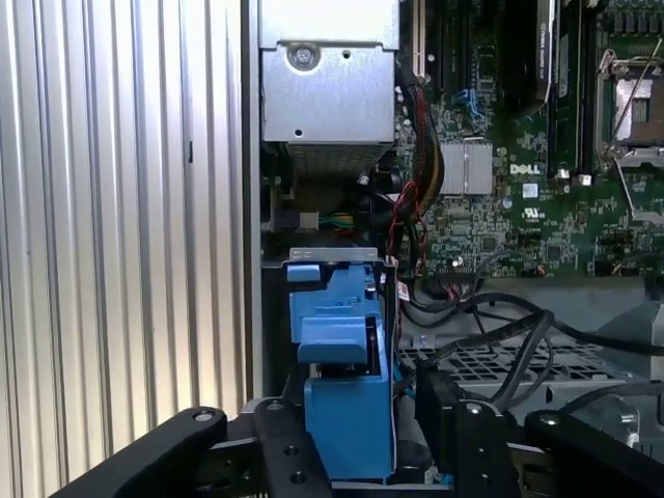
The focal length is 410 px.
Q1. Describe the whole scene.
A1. The inside of an open computer chassis is seen from a gripper-mounted camera, with a green Dell circuit board at the upper right and a silver metal box at the top. Blue plastic parts sit in the middle near black cables and colored wires. A ridged, light metallic surface fills the left side, and black gripper parts show along the bottom.

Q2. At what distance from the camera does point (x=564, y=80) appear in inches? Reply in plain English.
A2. Its depth is about 12.8 in.

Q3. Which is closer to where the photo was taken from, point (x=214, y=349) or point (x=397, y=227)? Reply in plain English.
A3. Point (x=397, y=227) is closest.

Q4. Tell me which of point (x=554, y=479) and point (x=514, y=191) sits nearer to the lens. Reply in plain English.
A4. Point (x=554, y=479) is closest.

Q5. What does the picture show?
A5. It shows black gripper fingers by blue plastic parts inside an open computer chassis, beside a ridged metallic surface.

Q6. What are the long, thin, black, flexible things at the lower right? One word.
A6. Cables

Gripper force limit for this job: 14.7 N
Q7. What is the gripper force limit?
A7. The gripper force limit is 14.7 N.

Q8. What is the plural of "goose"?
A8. The plural of "goose" is "geese".

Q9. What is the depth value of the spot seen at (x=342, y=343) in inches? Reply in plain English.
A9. The spot seen at (x=342, y=343) sits about 5.1 in away.

